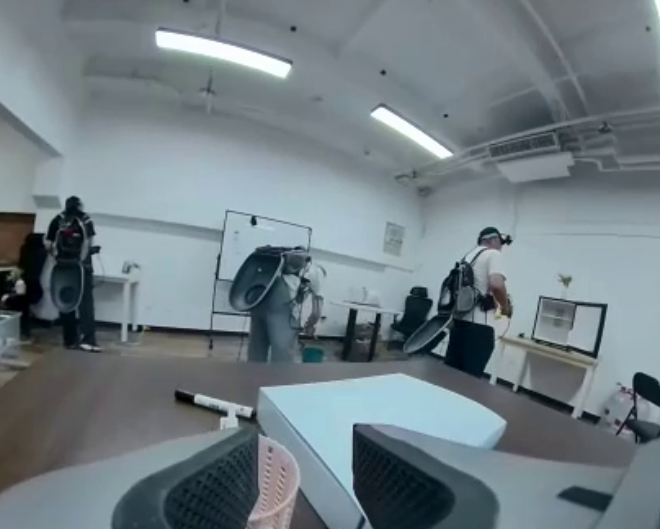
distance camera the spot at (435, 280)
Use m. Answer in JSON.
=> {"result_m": 4.289}
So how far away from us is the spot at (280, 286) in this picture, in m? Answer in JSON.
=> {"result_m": 1.501}
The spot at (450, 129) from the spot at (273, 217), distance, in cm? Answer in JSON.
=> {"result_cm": 281.2}
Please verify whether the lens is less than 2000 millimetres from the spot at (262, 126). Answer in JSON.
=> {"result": false}
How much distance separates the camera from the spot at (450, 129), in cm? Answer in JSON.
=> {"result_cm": 328.1}
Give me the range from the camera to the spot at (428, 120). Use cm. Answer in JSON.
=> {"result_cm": 315.8}
